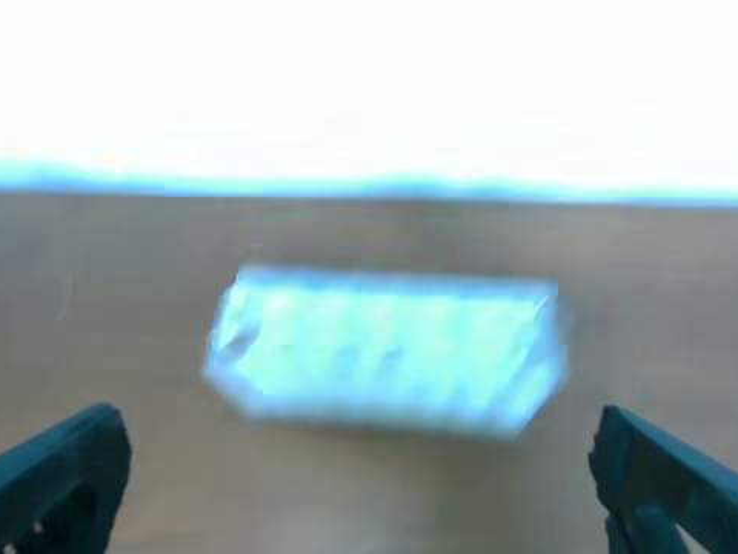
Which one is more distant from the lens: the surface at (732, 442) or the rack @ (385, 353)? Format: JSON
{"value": "surface at (732, 442)"}
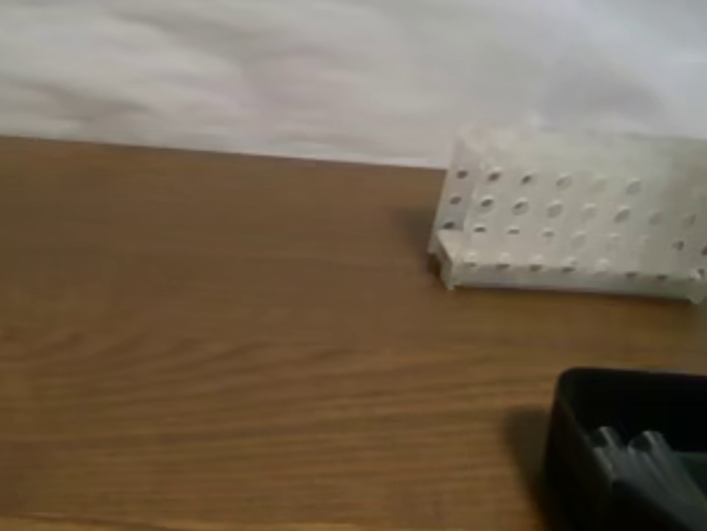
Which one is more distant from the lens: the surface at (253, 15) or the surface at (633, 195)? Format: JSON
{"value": "surface at (253, 15)"}
